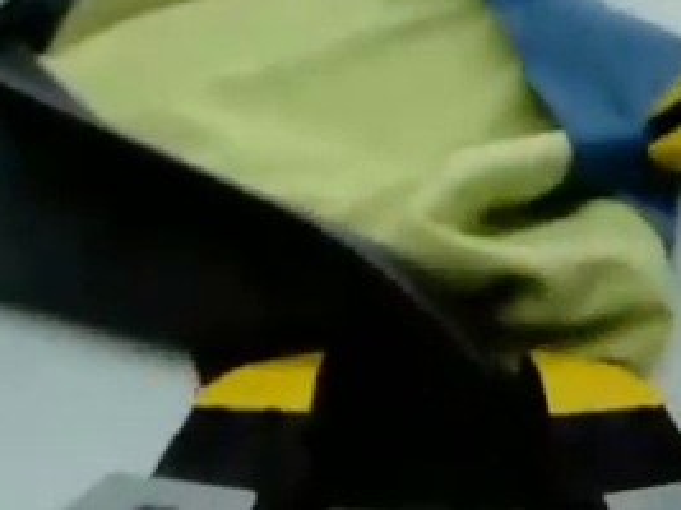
Check: the surface at [123, 123] nearer than 10 inches to camera?
Answer: Yes.
The surface at [136, 75] — depth? (in inches) Leave out the unit.
Answer: 8.4
What distance separates the surface at [605, 141] from the camera? (in inches) Leave out the unit.
Answer: 6.4
